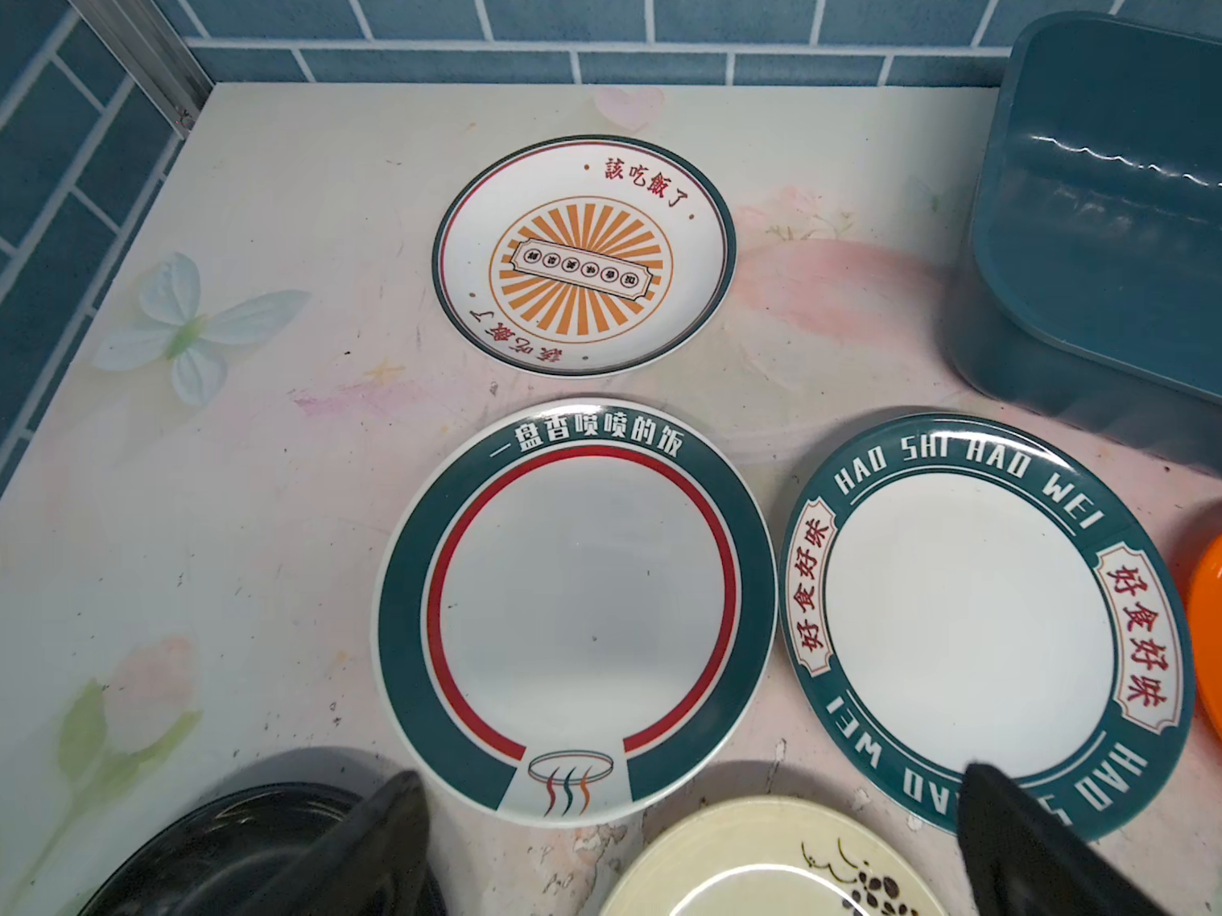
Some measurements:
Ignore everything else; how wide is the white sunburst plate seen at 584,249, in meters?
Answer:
0.181 m
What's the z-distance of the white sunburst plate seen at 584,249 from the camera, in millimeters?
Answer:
345 mm
